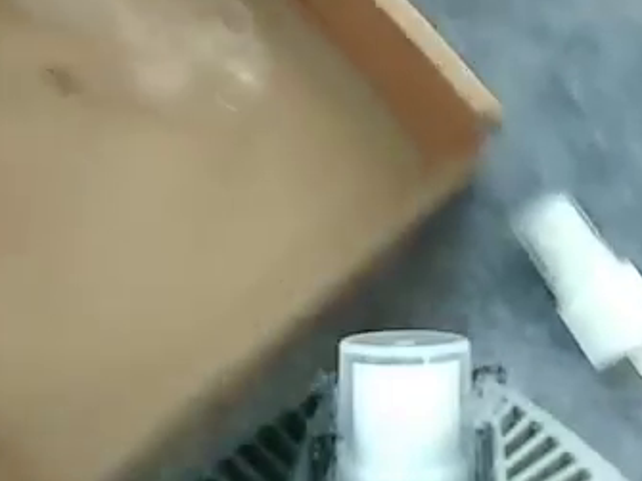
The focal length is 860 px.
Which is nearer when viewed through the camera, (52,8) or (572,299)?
(572,299)

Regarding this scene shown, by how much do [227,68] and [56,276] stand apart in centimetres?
7.2

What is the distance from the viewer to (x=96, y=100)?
240mm

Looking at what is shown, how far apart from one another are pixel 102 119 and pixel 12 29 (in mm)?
35

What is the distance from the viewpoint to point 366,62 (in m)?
0.23

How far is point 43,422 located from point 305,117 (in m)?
0.10

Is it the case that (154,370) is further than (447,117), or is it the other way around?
(154,370)

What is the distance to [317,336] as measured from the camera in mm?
226

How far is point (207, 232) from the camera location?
232 mm

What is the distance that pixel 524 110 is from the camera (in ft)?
0.75

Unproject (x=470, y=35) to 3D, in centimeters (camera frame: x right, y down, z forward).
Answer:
(4.0, -5.5, 23.3)

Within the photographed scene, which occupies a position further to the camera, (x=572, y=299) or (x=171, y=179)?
(x=171, y=179)

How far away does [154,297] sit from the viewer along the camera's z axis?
231 millimetres

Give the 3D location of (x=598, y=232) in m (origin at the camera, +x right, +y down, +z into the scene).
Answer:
(0.072, -0.002, 0.222)

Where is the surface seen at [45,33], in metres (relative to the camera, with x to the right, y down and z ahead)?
(-0.074, -0.056, 0.244)

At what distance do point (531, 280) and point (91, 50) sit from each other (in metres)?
0.13

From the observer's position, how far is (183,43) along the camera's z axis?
0.786ft

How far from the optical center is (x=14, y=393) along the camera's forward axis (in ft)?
0.75

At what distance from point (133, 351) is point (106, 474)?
46 millimetres

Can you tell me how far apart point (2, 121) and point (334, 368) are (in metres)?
0.11

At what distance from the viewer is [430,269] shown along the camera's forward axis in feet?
0.74
